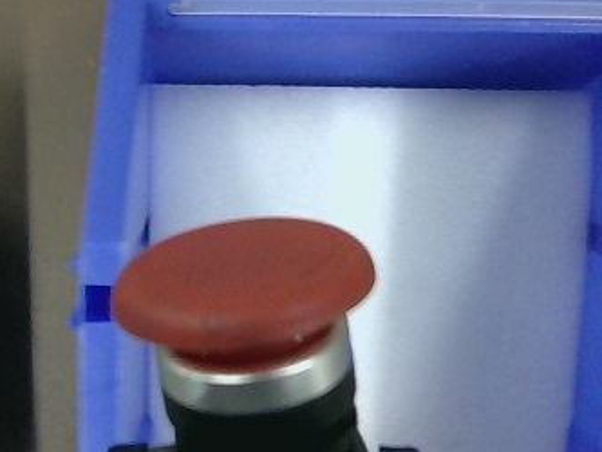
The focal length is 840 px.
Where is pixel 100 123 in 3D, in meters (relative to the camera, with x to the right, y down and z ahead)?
(-0.060, -0.030, 0.243)

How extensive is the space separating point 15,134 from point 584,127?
0.758ft

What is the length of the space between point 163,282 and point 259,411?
0.088 ft

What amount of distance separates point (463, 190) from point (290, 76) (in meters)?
0.08

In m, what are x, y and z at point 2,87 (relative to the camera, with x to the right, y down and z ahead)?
(-0.125, -0.058, 0.337)

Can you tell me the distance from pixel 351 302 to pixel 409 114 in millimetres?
205

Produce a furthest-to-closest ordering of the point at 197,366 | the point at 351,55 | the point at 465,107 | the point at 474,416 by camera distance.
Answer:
the point at 474,416
the point at 465,107
the point at 351,55
the point at 197,366

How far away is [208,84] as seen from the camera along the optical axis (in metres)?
0.32

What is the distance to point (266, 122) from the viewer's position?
0.33 meters

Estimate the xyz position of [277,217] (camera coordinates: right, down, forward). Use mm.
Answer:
(-5, -2, 160)

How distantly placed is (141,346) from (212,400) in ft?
0.38

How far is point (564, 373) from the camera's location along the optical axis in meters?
0.36

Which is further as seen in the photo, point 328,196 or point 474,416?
point 474,416

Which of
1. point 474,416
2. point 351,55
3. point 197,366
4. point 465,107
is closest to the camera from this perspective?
point 197,366

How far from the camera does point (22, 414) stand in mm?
362

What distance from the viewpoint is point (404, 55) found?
31.0cm

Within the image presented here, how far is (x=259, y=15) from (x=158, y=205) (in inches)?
3.47

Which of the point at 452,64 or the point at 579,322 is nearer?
the point at 452,64

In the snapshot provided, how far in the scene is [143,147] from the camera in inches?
11.04

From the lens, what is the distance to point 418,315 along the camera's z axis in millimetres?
350

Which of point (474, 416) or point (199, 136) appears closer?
point (199, 136)

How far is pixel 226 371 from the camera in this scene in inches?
5.22

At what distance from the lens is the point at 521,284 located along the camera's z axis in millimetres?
351
